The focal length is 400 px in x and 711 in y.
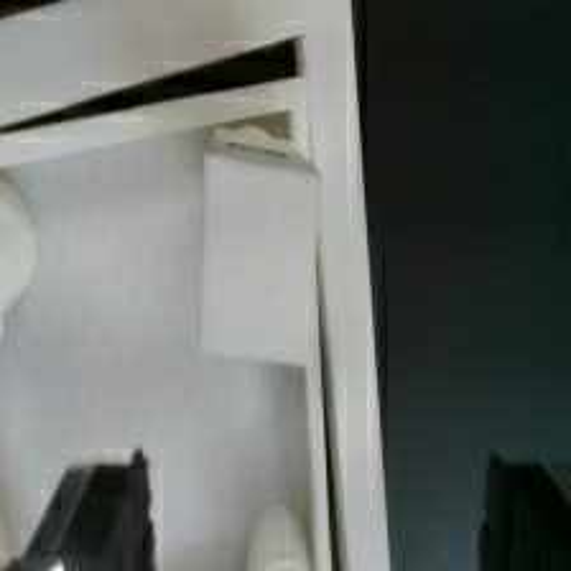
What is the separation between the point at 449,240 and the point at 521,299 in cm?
4.7

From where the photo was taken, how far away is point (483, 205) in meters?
0.211

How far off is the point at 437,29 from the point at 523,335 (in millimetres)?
108

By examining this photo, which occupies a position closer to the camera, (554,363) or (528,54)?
(528,54)

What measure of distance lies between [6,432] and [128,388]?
59 mm

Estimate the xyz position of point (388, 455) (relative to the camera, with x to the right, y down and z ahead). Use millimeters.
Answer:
(56, 55, 226)

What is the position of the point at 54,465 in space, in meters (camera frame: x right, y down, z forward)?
(-0.117, 0.052, 0.202)

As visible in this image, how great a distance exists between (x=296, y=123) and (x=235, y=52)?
2.9 cm

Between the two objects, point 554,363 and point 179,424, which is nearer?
point 179,424

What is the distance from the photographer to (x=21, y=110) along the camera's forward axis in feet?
0.505

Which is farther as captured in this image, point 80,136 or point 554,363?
point 554,363

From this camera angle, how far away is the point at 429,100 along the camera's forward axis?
20.0 centimetres

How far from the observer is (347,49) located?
0.164 m

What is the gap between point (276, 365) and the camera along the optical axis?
0.208m

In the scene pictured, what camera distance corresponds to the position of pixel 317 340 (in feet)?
0.591

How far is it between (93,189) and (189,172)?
44mm

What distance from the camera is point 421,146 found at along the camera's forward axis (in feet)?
0.666

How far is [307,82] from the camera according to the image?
0.540 feet

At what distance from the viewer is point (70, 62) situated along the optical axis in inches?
6.03

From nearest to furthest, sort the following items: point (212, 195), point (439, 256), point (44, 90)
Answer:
point (212, 195)
point (44, 90)
point (439, 256)

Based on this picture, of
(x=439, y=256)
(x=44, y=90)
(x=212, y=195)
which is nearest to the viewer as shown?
(x=212, y=195)

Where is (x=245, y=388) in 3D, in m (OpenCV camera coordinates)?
(-0.023, 0.031, 0.208)
